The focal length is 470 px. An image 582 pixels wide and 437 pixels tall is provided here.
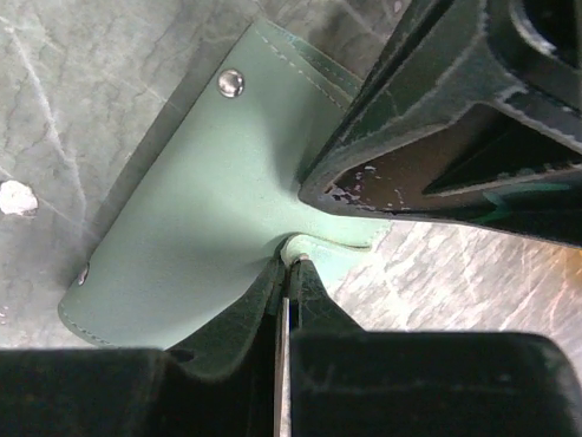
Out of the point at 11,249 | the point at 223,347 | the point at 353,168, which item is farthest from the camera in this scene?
the point at 11,249

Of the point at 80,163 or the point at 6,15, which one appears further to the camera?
the point at 80,163

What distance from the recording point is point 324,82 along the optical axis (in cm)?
11.8

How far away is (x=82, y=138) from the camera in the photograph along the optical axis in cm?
11.7

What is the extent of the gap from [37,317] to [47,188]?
0.168 ft

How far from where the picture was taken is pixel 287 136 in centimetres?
12.8

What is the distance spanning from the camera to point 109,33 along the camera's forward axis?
103 millimetres

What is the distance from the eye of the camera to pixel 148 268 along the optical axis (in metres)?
0.14

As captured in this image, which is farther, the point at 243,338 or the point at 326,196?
the point at 326,196

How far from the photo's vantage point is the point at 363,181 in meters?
0.11

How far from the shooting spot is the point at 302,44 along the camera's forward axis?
117mm

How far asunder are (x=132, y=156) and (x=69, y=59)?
2.9cm

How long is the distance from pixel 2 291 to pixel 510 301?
260mm

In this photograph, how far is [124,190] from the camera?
13.1 cm

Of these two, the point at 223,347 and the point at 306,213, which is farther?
the point at 306,213

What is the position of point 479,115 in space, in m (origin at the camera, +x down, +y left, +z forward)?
(-0.018, -0.032, 0.078)

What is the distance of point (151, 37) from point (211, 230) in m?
0.06

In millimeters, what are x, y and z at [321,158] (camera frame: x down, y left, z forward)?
(-15, -8, 113)

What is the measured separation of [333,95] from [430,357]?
94mm

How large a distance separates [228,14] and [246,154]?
1.43 inches

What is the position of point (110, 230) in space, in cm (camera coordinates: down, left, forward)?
(0.4, 5.3, 13.7)

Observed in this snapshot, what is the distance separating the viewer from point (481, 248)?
0.22 metres

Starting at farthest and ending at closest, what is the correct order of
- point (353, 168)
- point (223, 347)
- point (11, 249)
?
point (11, 249) → point (353, 168) → point (223, 347)
